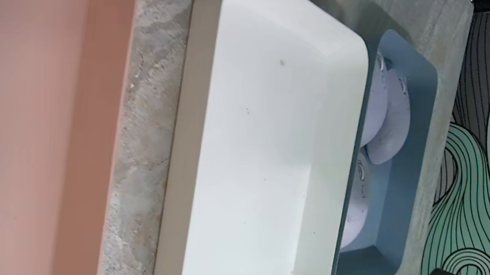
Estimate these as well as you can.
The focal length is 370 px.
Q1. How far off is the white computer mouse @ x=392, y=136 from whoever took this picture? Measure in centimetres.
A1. 43.7

